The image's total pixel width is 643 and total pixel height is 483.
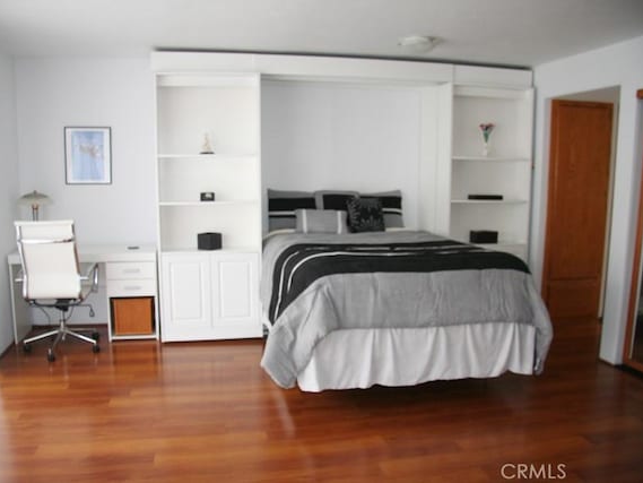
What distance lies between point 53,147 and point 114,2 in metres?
1.95

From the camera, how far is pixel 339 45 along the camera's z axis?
4.26 m

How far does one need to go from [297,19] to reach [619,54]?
2406mm

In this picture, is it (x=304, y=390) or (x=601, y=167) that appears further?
(x=601, y=167)

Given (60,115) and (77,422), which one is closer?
(77,422)

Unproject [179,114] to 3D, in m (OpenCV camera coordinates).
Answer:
(-1.22, -1.09, 4.66)

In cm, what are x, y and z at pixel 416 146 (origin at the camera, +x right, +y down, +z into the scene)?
(91, -92, 530)

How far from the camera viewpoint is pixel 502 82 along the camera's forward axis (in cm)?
491

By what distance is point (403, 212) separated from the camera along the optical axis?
5.34 metres

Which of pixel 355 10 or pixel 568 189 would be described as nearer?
pixel 355 10

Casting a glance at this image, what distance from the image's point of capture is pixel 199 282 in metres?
4.43

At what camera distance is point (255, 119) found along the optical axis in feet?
14.5

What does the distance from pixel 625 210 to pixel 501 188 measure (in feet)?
4.99

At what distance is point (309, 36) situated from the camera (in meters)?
3.97

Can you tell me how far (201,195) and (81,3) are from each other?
1.78 metres

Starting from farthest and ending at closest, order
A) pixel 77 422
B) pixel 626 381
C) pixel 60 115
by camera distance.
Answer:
pixel 60 115 > pixel 626 381 > pixel 77 422

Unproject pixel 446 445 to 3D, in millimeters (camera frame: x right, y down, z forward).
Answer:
(638, 1036, 2800)

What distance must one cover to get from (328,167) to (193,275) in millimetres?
1622

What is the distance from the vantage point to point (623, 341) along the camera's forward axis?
398 centimetres

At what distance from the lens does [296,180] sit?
506 cm

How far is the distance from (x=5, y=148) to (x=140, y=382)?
2.27 m

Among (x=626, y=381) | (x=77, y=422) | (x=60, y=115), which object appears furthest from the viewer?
(x=60, y=115)

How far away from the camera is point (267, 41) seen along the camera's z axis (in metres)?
4.09
